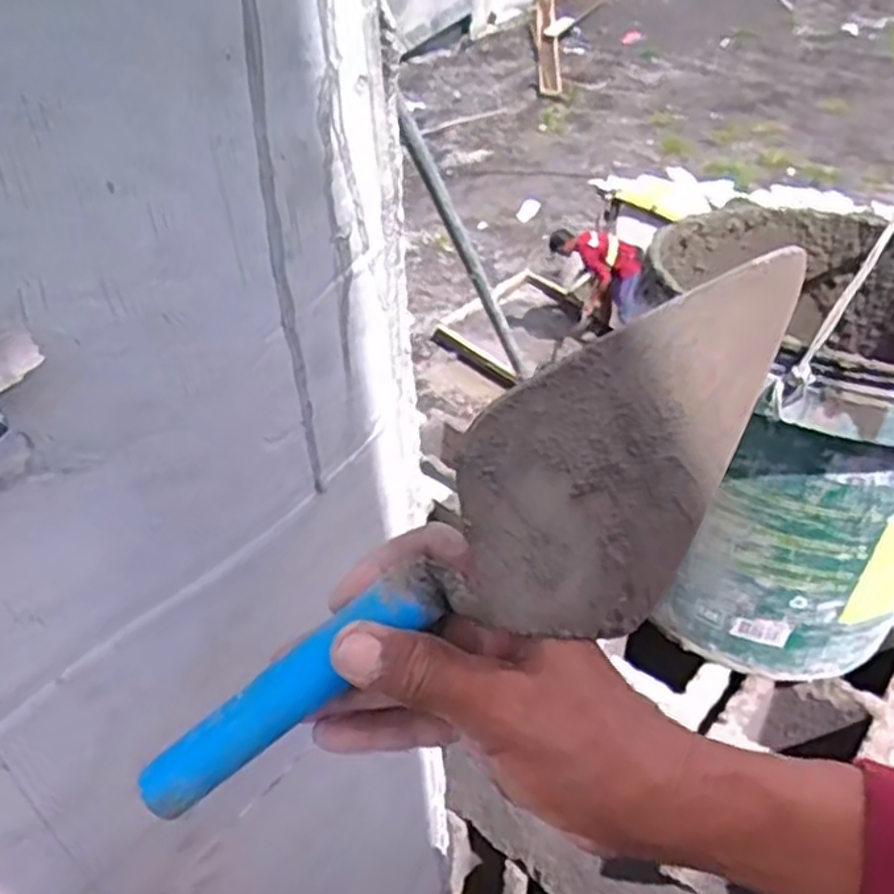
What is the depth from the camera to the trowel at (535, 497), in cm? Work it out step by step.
Edges: (148, 807), (802, 252)
Physical size across the line of sight ~ 31.7 cm
Apparent size = sqrt((802 - 148)**2 + (807 - 252)**2) = 858 px
Focal length ~ 860 px
Depth = focal length * physical size / apparent size = 860 * 31.7 / 858 = 31.8 cm
